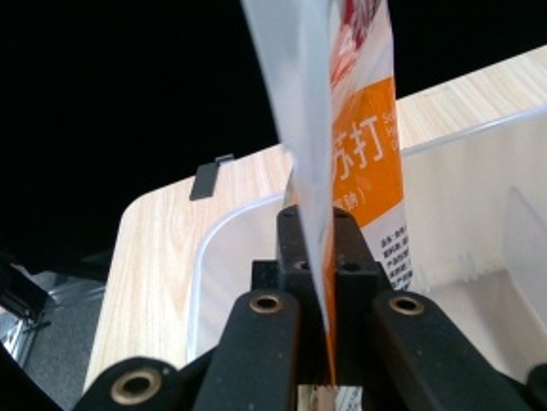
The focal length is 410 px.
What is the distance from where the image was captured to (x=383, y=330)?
6.6cm

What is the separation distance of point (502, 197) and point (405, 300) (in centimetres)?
14.9

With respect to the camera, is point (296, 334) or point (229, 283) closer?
point (296, 334)

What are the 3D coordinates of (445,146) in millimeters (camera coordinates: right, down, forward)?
(72, -25, 173)

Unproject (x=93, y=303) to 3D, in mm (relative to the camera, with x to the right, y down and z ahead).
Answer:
(-539, 295, 1223)

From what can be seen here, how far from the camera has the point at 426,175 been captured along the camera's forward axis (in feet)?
0.59

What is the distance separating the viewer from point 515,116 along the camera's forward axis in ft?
0.55

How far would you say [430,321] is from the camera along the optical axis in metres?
0.07

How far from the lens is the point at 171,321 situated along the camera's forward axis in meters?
0.28

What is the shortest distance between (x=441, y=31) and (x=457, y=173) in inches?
25.97

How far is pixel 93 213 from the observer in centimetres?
99.5

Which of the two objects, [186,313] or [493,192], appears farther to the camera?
[186,313]

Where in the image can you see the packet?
(362,141)

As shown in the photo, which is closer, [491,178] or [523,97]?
[491,178]

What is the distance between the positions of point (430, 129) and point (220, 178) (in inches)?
7.05

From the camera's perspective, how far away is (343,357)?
3.05 inches

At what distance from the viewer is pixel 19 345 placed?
46.51 inches

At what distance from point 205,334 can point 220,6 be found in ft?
2.20
